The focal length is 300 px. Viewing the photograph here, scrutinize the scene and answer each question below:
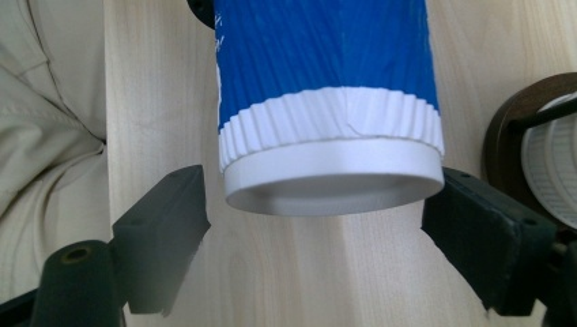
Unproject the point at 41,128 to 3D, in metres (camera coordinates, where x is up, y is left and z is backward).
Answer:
(0.031, 0.222, -0.264)

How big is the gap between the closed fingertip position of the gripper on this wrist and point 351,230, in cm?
7.4

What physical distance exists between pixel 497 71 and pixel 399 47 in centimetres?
16.3

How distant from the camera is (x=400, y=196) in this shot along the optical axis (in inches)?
3.13

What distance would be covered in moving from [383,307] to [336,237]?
4.6 cm

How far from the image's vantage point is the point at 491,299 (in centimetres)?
6.9

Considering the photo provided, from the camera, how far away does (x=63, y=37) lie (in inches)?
10.68

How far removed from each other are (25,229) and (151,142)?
0.521ft

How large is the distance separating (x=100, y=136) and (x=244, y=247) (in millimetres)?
237

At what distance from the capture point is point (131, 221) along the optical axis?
0.065 meters

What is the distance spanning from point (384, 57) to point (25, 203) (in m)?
0.313

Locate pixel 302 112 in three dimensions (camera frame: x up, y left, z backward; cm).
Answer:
(1.0, -0.3, -6.0)

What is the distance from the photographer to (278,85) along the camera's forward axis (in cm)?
6.3

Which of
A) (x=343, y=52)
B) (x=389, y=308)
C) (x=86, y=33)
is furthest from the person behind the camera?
(x=86, y=33)

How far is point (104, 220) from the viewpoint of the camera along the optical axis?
24.9cm

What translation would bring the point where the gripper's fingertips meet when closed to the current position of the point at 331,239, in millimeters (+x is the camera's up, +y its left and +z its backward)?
(-38, -16, -59)

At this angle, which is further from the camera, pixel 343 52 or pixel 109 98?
pixel 109 98

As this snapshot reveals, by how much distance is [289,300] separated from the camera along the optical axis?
6.60 inches

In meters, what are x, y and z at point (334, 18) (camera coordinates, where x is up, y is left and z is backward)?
(0.030, -0.010, -0.062)

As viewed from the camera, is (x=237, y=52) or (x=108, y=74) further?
(x=108, y=74)

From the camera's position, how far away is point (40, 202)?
24.9 cm

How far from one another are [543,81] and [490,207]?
0.155m

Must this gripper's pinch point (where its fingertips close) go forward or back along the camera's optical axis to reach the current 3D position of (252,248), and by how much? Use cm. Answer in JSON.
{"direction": "forward", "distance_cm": 5.9}

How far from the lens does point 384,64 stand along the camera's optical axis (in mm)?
62

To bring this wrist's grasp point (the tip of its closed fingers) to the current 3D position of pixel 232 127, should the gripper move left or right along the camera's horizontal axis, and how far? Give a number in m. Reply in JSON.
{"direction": "left", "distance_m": 0.022}

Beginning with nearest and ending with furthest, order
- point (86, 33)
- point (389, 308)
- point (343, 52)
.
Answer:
point (343, 52), point (389, 308), point (86, 33)
